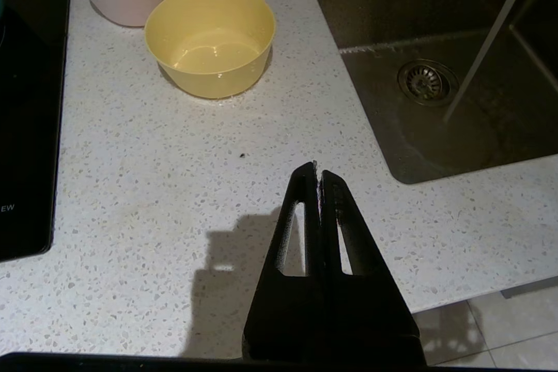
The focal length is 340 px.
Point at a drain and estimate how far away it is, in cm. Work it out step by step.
Position in the image: (427, 80)
Edges: (400, 69), (453, 95)
Span in pixels = √((453 - 400)² + (95 - 69)²) = 59 px
True span ≈ 10.7 cm
Distance = focal length · true span / span in pixels = 340 · 10.7 / 59 = 61.7 cm
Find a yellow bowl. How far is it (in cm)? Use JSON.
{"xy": [209, 35], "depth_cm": 34.9}
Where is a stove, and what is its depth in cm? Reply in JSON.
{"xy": [6, 66], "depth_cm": 32.5}
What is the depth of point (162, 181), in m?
0.29
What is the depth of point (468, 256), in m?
0.27
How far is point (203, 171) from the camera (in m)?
0.29
